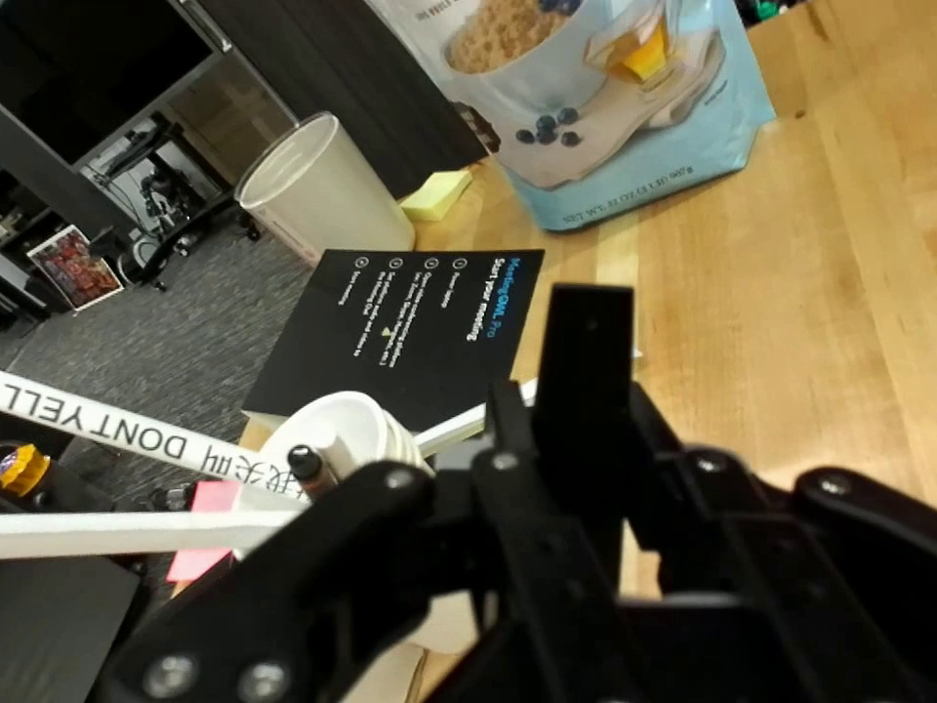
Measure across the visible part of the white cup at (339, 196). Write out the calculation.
Physical size ≈ 9.0 cm
Edge pixels: (281, 238), (374, 172)
Apparent size = sqrt((374 - 281)^2 + (238 - 172)^2) = 114 px
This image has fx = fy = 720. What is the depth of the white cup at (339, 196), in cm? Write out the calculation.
Depth = focal length * physical size / apparent size = 720 * 9.0 / 114 = 56.8 cm
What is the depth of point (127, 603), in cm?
255.1
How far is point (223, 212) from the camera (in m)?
5.570
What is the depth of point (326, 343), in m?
0.490
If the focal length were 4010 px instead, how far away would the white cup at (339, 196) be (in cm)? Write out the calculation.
Depth = focal length * physical size / apparent size = 4010 * 9.0 / 114 = 316.6 cm
